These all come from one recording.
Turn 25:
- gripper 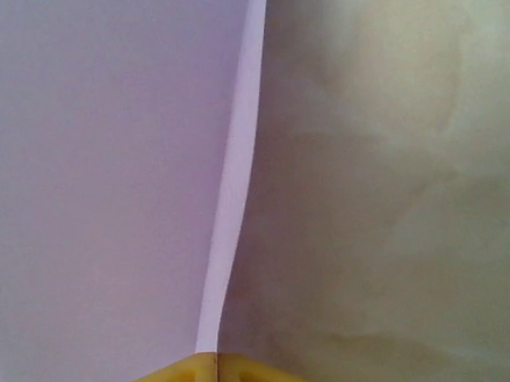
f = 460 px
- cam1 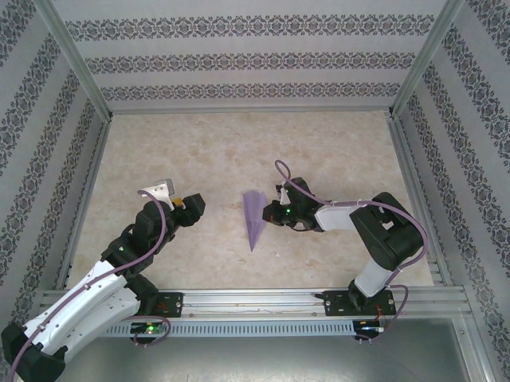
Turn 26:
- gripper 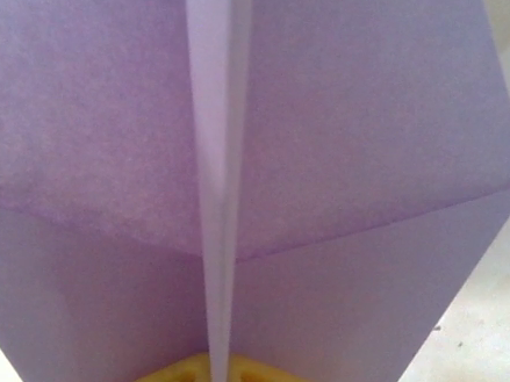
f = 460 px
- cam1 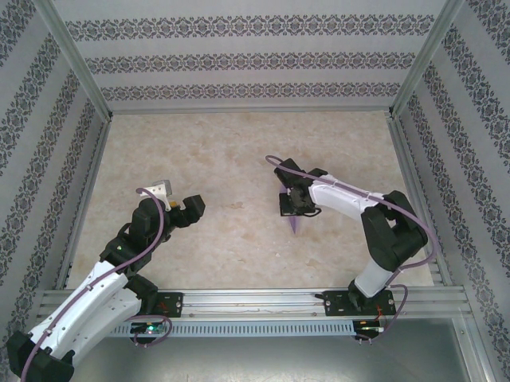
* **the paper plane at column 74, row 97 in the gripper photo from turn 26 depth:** 7.7 centimetres.
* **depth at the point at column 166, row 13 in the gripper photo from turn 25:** 9.5 centimetres.
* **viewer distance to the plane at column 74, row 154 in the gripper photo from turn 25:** 10.2 centimetres.
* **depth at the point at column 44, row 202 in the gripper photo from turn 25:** 10.4 centimetres.
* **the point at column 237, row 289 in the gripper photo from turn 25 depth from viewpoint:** 10.4 centimetres.
